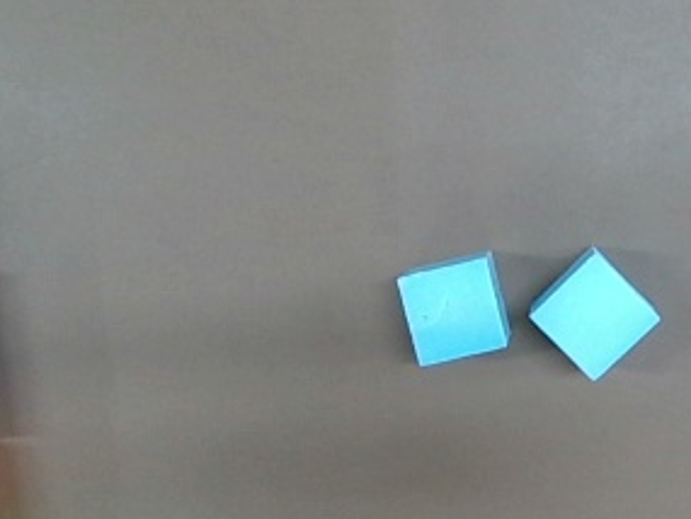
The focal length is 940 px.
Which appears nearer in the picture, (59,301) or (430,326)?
(430,326)

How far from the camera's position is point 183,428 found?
2.358ft

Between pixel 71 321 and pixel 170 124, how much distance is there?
164mm

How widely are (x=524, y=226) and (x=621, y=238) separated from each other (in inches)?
2.66

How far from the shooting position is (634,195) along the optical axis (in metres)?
0.624

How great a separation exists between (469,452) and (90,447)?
0.284 metres

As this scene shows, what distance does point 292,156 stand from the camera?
2.222 feet

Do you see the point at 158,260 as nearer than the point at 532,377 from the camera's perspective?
No

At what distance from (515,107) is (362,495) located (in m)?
0.301

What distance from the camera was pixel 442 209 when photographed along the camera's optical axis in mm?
656

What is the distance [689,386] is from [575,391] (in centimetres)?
8.0

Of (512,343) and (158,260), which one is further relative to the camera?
(158,260)

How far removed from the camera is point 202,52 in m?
0.685

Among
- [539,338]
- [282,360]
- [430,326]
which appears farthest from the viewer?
[282,360]

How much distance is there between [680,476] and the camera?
0.635 m

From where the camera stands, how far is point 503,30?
63.3cm

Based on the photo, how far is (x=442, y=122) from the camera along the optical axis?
0.650 metres

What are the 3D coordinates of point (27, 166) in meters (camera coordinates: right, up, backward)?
(-0.222, 0.065, -0.724)

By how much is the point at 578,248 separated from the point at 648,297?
0.060 m

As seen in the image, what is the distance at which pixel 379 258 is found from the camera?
670 millimetres

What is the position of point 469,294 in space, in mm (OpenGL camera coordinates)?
(80, -23, -601)

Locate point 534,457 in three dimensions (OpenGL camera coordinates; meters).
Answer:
(0.136, -0.142, -0.658)

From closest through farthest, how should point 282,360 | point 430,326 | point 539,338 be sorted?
point 430,326
point 539,338
point 282,360
